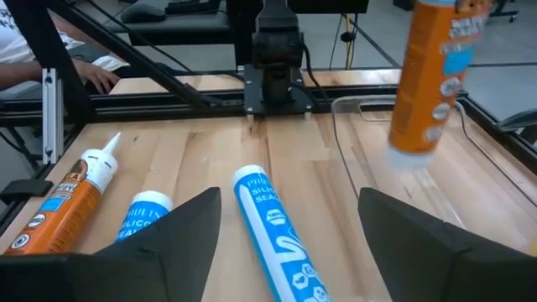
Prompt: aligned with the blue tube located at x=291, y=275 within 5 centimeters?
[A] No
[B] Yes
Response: [A]

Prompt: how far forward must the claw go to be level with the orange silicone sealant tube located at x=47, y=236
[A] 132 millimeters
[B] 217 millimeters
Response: [A]

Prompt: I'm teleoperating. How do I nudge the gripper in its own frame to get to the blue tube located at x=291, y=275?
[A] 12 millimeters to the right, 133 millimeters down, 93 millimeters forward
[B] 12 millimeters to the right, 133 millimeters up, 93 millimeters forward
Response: [A]

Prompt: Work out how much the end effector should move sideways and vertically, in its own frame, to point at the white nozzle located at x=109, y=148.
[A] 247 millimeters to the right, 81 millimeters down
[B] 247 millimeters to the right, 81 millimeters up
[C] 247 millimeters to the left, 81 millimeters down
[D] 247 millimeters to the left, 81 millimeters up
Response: [C]

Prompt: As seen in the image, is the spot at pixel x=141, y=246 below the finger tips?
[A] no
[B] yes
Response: [B]

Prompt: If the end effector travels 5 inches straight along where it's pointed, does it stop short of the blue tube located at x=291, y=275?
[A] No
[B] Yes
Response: [A]

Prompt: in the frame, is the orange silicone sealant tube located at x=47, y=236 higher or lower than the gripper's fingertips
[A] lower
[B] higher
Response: [A]

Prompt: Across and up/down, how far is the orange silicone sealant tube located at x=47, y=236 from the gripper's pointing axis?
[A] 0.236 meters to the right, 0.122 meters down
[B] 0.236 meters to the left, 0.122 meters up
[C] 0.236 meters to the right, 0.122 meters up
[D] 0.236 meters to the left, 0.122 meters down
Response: [D]

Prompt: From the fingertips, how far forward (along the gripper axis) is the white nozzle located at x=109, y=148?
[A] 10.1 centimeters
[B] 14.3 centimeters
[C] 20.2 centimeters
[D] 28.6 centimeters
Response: [D]

